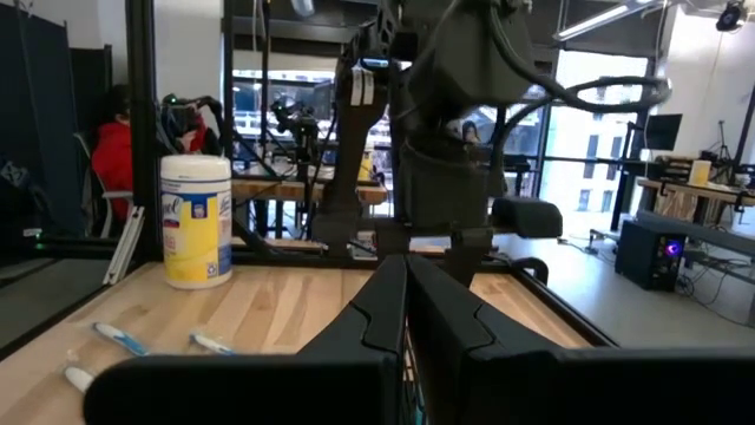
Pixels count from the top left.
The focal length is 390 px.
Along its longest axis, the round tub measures 21.5 centimeters.
